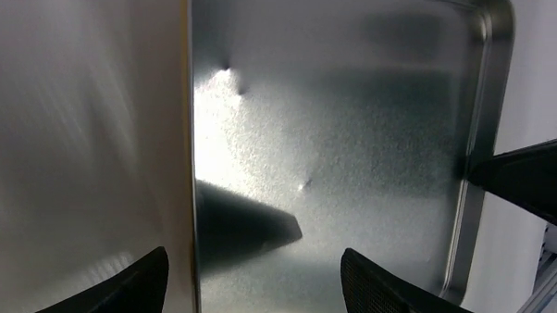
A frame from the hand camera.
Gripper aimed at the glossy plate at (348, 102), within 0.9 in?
No.
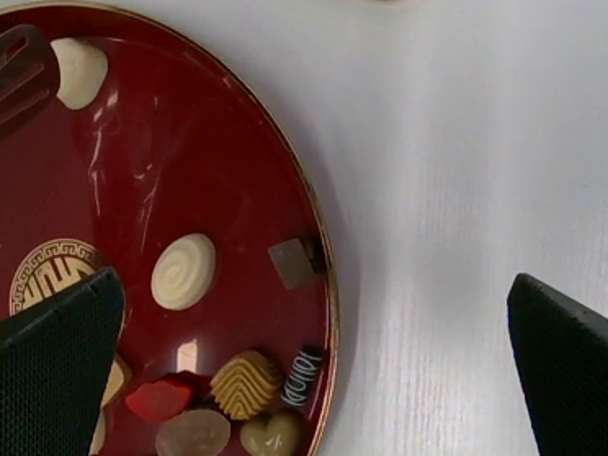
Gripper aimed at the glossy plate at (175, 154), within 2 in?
No.
